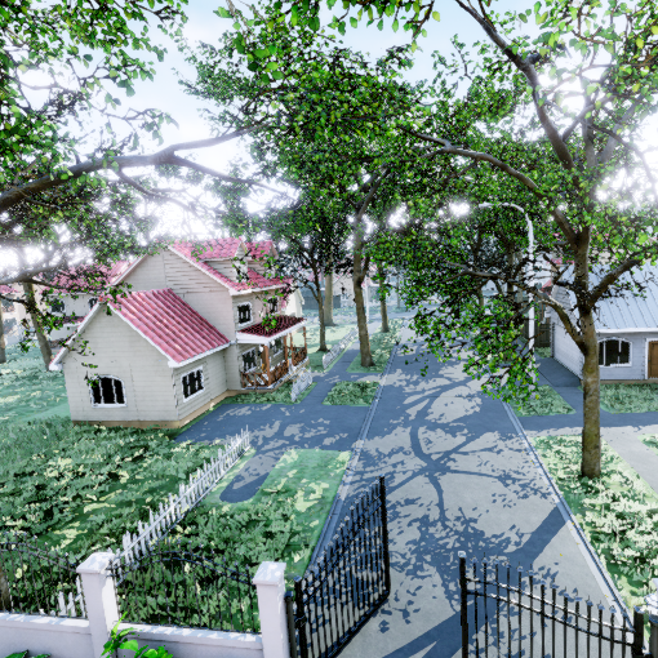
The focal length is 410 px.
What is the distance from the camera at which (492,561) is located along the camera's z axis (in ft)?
33.2

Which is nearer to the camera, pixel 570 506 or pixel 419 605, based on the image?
pixel 419 605

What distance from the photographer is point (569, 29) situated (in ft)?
14.5

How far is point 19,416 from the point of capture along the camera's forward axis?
2529 centimetres

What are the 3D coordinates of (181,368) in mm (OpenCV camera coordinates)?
(-7241, 1947, 21236)

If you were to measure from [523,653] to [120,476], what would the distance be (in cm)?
1390

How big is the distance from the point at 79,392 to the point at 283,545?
15.6 metres

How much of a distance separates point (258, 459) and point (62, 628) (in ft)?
29.1

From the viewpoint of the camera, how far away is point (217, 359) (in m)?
24.7

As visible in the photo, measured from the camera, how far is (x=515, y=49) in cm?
455

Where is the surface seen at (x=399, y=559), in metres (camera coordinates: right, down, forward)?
(1.85, 5.93, 10.61)

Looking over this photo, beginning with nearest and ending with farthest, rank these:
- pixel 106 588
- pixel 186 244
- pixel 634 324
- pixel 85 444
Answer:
pixel 106 588 → pixel 85 444 → pixel 634 324 → pixel 186 244

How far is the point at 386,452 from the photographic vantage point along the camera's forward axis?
1669 centimetres

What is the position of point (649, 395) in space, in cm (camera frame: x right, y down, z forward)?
(1608, 334, 1945)

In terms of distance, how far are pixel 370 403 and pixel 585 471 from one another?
11446 millimetres

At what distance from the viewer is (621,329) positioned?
20.6 m

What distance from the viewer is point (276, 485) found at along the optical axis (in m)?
14.8

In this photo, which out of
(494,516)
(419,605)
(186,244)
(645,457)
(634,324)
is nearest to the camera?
(419,605)

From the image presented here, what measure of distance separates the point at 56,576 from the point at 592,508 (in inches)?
582

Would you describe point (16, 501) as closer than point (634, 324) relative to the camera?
Yes

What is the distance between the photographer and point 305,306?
75.1 metres

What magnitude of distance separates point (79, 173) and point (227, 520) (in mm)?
10255

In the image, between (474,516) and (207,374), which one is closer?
(474,516)
